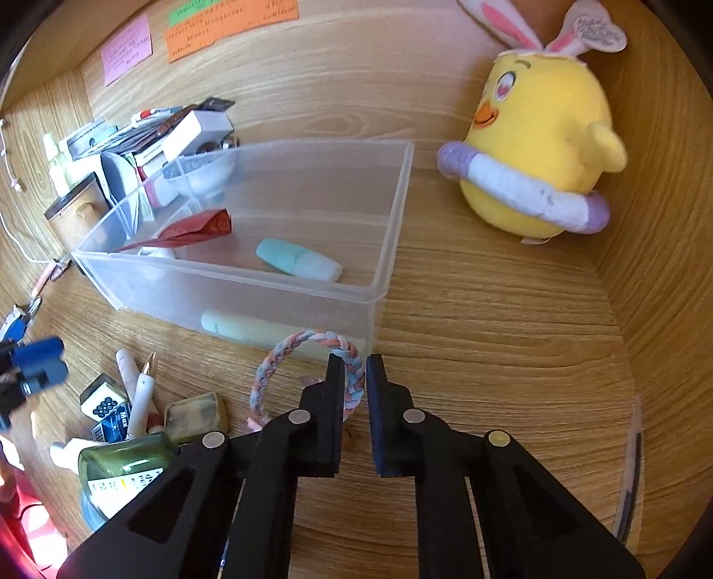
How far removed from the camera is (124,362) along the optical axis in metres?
0.14

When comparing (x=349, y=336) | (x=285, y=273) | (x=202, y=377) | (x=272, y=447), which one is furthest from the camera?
(x=285, y=273)

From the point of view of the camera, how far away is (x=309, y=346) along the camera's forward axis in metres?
0.14

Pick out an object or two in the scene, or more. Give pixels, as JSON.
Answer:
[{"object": "clear bin", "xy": [383, 267]}, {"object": "braided bracelet", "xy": [307, 369]}]

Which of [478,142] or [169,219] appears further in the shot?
[169,219]

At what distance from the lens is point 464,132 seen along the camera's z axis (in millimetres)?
265

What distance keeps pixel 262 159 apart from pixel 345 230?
0.10 metres

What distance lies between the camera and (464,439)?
0.237 ft

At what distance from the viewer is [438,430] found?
0.07 m

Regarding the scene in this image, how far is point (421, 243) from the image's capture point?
0.22 m

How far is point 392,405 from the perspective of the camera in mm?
86

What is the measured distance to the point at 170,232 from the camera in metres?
0.19

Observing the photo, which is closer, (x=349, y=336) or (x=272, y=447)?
(x=272, y=447)

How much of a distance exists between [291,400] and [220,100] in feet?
1.14

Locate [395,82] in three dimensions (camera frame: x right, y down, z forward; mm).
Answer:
(49, -239, 238)

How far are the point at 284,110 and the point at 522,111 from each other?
0.28 m

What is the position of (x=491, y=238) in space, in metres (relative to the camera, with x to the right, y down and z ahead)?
(0.124, -0.050, 0.219)

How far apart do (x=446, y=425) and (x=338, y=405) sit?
35 millimetres
